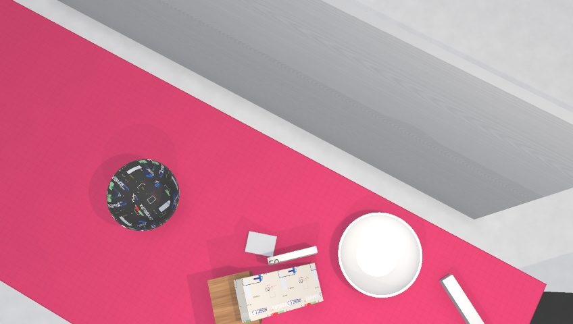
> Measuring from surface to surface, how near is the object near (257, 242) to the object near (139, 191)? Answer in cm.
15
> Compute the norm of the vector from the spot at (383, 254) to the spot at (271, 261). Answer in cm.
22
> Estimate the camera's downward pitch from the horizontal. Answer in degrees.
77
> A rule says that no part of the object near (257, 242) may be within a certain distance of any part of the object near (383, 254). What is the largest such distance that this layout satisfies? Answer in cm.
12
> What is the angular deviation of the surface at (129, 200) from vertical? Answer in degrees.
33
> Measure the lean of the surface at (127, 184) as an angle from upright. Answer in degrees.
28
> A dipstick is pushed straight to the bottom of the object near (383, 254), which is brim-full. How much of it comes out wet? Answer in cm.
4
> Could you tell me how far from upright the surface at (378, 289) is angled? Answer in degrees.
40
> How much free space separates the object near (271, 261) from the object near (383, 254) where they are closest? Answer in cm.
4
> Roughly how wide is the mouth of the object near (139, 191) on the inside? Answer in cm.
13
